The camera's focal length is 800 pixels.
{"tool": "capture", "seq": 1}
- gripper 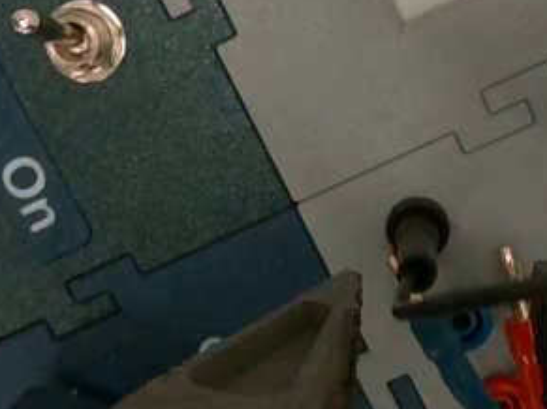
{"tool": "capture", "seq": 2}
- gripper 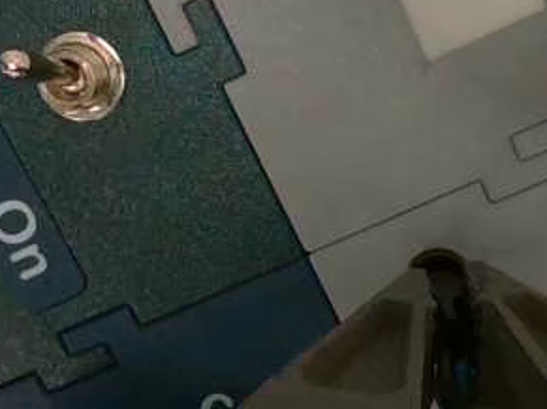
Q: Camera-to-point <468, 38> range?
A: That's 14.4 cm.
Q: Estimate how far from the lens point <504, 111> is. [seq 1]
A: Looks like 16.0 cm.
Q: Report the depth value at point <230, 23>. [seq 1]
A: Maybe 16.5 cm.
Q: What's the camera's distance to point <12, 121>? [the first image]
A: Its depth is about 17.6 cm.
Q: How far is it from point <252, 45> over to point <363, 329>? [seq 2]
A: About 6.6 cm, straight-line.
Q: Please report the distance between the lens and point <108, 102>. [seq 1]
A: 17.2 cm.
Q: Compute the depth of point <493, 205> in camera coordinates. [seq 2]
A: Its depth is about 15.1 cm.
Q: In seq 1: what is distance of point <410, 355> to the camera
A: I'd say 17.7 cm.
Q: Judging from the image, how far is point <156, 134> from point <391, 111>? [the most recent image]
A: I'd say 4.5 cm.
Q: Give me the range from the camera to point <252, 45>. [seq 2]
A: I'd estimate 15.0 cm.
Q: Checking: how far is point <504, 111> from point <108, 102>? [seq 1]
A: About 8.2 cm apart.
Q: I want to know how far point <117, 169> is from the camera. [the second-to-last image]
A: 17.5 cm.
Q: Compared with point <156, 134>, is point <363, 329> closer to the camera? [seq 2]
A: Yes
